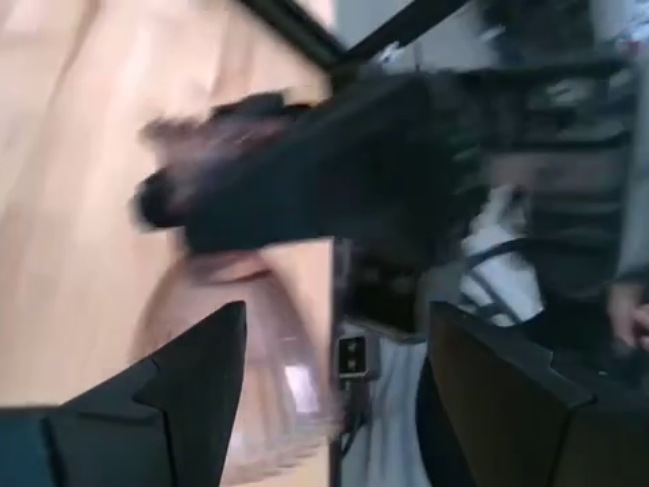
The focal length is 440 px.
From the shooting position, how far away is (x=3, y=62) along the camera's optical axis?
313 mm

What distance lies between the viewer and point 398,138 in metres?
0.13

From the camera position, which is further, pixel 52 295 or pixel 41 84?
pixel 41 84

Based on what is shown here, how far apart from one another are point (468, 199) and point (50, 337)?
0.28m

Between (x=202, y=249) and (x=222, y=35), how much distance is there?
0.48 m

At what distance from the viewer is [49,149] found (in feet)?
1.05

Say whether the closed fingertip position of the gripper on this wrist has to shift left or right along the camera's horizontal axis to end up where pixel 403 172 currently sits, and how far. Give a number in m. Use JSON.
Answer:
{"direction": "right", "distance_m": 0.019}

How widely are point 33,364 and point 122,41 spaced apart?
0.30 meters

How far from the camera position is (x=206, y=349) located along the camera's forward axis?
0.246 feet

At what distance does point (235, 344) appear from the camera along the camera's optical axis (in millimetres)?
91

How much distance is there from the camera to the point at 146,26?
0.43 m

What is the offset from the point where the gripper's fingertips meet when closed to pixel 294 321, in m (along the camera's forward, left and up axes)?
(0.351, 0.037, -0.062)

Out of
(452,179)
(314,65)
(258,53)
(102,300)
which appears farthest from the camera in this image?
(314,65)

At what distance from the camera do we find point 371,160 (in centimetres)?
12.4

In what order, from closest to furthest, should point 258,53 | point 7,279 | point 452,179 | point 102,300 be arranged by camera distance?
point 452,179 → point 7,279 → point 102,300 → point 258,53

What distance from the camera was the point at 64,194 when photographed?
1.048 ft

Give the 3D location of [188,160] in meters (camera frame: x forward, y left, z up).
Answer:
(0.136, 0.043, 0.026)

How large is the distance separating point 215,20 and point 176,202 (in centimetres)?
46.2

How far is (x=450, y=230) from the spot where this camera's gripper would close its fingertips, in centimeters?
5.0

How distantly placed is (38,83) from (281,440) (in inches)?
14.47

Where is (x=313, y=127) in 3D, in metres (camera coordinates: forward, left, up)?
(0.116, 0.003, 0.030)

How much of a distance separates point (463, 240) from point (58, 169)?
30.9cm

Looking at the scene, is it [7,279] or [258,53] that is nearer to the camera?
[7,279]

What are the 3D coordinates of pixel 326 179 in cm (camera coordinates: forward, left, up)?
(11.8, 0.0, 1.7)

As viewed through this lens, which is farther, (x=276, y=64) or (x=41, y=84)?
(x=276, y=64)

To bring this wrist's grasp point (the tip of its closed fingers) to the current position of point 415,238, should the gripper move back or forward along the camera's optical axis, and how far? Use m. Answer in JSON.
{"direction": "forward", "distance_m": 0.027}

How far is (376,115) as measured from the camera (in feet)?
0.40
